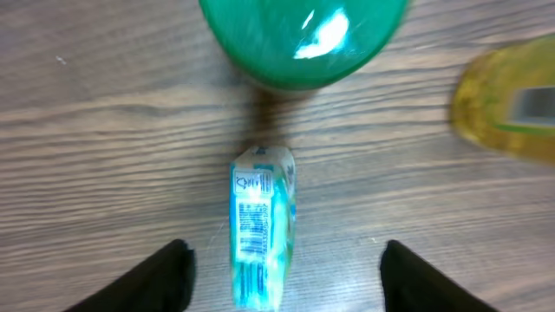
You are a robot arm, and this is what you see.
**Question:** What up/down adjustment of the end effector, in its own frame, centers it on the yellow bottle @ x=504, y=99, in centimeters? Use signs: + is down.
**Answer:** -4

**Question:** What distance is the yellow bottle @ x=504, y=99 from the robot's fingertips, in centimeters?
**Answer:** 13

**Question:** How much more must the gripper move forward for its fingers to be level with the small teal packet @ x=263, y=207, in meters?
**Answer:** 0.03

